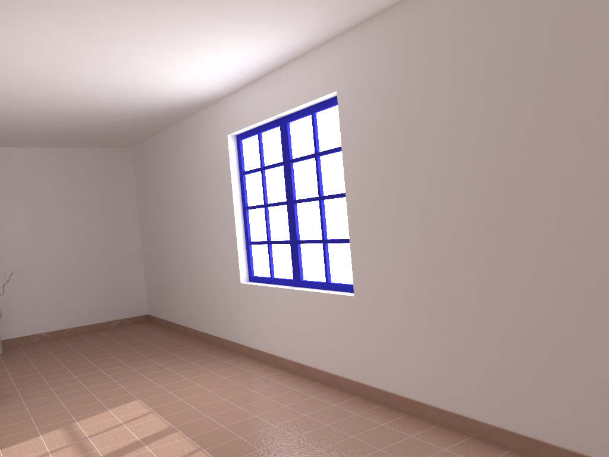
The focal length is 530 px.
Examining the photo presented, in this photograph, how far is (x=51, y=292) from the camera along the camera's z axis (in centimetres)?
689

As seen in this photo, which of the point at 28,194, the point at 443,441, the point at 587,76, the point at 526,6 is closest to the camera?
the point at 587,76

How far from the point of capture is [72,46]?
132 inches

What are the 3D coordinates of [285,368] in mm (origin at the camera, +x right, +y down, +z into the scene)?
(-160, 1198, 4513)

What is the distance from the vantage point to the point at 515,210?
2594mm

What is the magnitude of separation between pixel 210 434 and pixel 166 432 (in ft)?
1.00

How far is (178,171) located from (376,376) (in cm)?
367

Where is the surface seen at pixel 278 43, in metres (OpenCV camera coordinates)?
(-0.18, -1.27, 3.64)

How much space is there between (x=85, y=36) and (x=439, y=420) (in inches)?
123

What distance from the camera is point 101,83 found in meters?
4.23

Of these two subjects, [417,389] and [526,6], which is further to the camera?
[417,389]

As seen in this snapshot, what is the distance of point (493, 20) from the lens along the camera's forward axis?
8.55ft

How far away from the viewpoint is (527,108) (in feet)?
8.19

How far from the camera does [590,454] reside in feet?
7.82

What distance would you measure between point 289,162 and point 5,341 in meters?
4.64

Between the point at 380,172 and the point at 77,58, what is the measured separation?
2.20 m

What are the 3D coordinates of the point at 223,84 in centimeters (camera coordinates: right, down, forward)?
(-70, -125, 457)

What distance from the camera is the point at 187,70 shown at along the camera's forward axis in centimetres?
408

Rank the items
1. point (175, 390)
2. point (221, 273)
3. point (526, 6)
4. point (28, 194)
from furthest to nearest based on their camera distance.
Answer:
1. point (28, 194)
2. point (221, 273)
3. point (175, 390)
4. point (526, 6)

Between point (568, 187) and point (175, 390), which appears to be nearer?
point (568, 187)

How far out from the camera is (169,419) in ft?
11.8

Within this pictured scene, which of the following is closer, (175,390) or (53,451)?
(53,451)

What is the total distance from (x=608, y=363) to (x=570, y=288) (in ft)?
1.14
